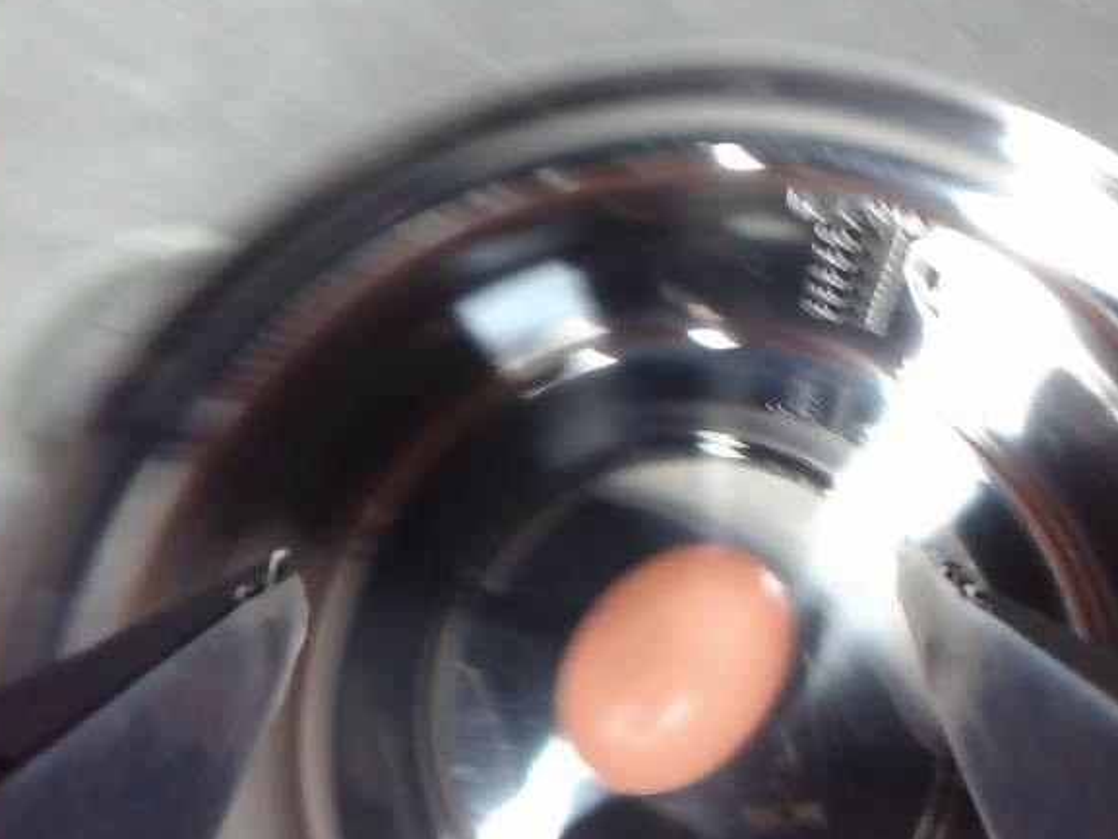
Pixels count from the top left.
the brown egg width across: 56 mm
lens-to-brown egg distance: 180 mm
